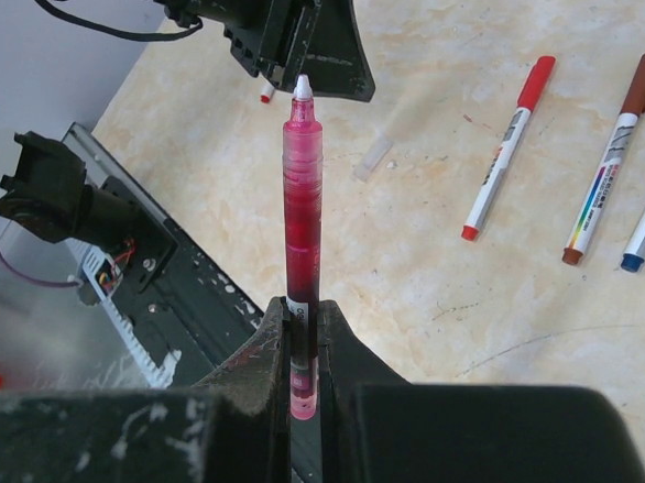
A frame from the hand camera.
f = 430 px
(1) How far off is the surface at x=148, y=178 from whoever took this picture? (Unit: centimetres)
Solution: Roughly 54.2 centimeters
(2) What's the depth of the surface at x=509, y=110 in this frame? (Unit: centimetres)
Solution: Roughly 31.5 centimeters
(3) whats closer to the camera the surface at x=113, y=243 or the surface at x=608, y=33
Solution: The surface at x=608, y=33
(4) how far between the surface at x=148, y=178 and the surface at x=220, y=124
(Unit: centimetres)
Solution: Roughly 12.5 centimeters
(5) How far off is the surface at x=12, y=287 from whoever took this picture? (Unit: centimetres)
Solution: Roughly 63.4 centimeters
